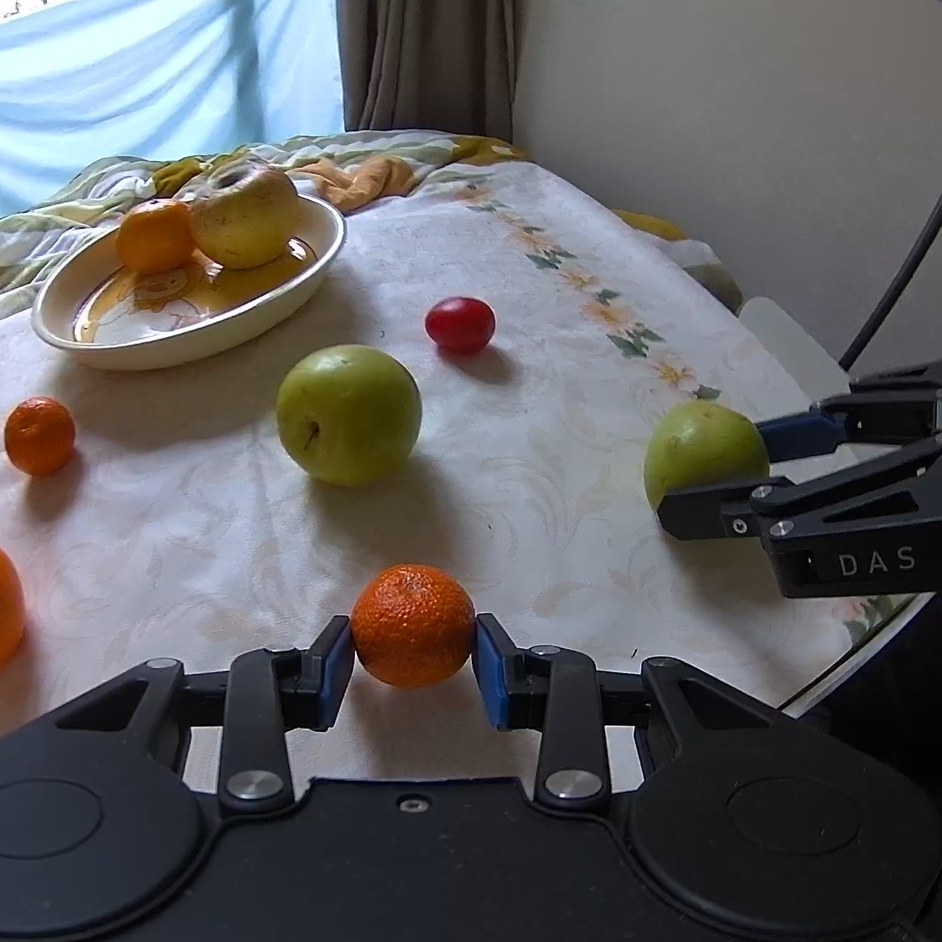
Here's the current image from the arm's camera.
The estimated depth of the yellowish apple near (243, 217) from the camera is 27 centimeters.
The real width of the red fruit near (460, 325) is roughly 3 centimeters.
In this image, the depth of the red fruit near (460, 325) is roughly 25 centimeters.
